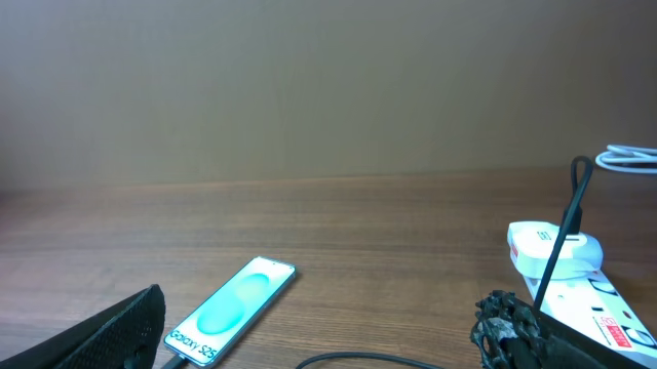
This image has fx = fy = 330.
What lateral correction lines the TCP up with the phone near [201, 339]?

Left by 11.9 cm

